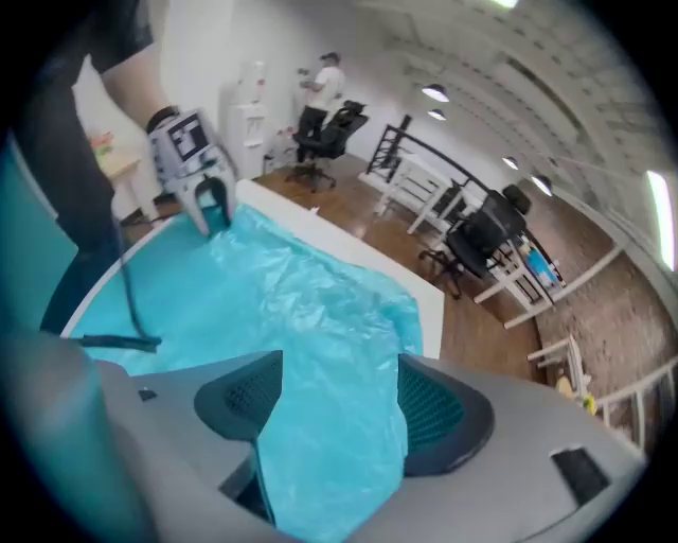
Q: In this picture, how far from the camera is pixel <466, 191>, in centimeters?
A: Its depth is about 169.9 cm.
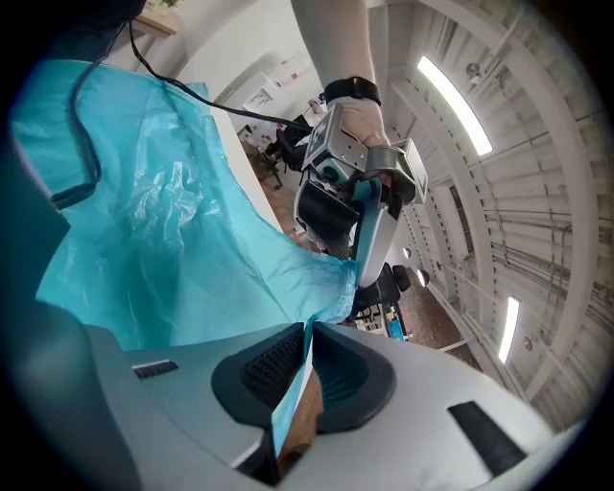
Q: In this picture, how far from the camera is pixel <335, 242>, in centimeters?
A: Its depth is about 16.9 cm.
